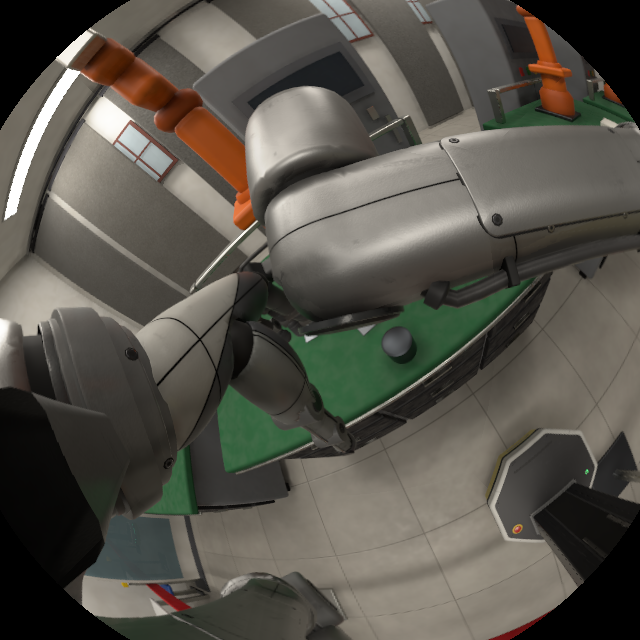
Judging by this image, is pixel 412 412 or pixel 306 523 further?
pixel 306 523

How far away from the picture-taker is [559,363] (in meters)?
0.716

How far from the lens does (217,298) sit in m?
0.084

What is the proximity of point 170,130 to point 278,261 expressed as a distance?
2.437 feet

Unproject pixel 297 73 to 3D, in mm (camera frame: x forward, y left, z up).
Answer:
(622, 112, 1227)

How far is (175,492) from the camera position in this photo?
0.721 metres

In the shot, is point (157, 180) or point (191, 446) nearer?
point (191, 446)

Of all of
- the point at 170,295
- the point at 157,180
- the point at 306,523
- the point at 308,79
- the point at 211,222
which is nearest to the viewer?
the point at 308,79

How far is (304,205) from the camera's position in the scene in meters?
0.077

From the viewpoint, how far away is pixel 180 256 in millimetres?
2931

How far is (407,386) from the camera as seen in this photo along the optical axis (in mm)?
484

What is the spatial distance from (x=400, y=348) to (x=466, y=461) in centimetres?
98.8

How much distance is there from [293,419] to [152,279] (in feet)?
13.279

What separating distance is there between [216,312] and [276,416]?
0.057 m

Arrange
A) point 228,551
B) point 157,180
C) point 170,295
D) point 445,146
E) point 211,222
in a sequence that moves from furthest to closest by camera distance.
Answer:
1. point 170,295
2. point 211,222
3. point 157,180
4. point 228,551
5. point 445,146

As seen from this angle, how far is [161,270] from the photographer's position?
2938 millimetres

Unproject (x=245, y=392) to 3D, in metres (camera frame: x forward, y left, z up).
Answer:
(0.087, 0.031, -0.030)

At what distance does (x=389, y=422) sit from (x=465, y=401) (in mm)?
545

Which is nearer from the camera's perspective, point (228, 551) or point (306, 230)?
point (306, 230)

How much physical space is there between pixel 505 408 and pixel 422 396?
25.88 inches

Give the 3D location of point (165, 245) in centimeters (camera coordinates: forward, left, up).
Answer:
(271.1, 234.3, 113.0)

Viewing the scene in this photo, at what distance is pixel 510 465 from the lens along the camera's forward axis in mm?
547

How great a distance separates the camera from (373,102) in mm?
833
